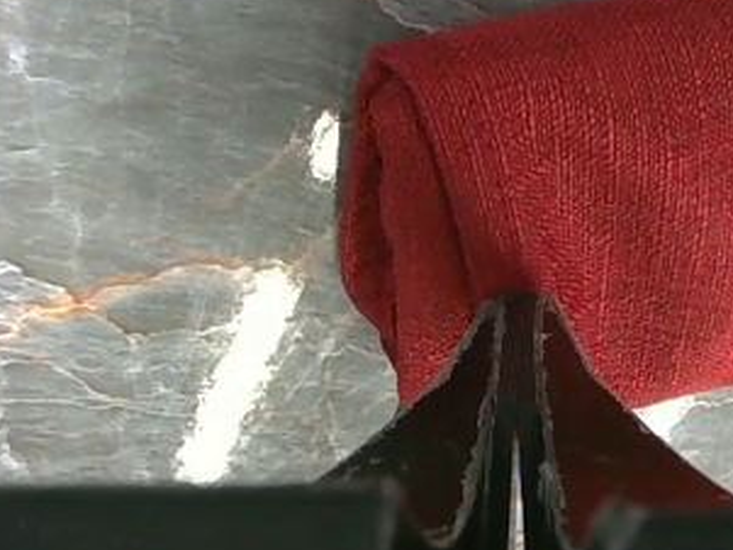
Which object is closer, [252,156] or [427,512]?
[427,512]

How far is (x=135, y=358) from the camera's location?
180 millimetres

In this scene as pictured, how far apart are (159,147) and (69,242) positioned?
23 millimetres

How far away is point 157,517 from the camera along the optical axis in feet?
0.12

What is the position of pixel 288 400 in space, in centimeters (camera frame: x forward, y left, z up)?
(19.4, 1.4, -2.4)

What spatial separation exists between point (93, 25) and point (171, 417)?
8.2 cm

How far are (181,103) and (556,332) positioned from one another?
65mm

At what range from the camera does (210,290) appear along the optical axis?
0.17 meters

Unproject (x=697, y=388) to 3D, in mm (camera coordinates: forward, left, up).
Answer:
(165, -59, -20)

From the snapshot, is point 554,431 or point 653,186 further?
point 653,186

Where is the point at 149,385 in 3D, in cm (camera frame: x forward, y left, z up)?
(18.5, 3.9, -2.0)

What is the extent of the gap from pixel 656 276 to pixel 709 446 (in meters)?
0.11

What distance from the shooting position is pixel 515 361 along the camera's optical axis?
0.387 feet

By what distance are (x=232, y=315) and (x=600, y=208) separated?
0.07 m

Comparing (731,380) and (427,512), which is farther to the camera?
(731,380)

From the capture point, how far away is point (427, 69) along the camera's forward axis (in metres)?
0.13

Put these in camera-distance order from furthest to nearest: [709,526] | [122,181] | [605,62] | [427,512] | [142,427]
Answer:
[142,427]
[122,181]
[605,62]
[427,512]
[709,526]

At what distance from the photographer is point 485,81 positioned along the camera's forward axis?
5.01 inches

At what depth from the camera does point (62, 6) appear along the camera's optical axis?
0.13m

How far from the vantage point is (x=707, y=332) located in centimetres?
15.2

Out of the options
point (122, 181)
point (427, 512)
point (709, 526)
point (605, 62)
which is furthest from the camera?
point (122, 181)

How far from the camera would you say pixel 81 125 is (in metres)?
0.15

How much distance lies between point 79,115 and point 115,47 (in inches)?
0.49
